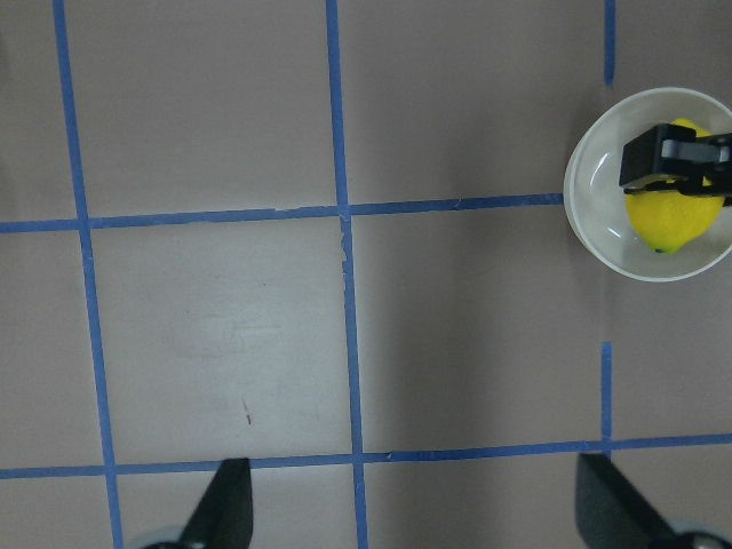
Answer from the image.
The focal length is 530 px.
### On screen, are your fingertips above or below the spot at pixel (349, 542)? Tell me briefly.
The fingertips appear above the spot at pixel (349, 542) in the 2D image.

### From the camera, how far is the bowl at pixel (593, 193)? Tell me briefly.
47.9 centimeters, roughly.

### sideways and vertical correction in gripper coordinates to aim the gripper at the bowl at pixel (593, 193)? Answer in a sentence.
Go 18.7 centimeters to the right and 9.5 centimeters up.

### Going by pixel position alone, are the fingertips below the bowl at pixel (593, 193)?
Yes.

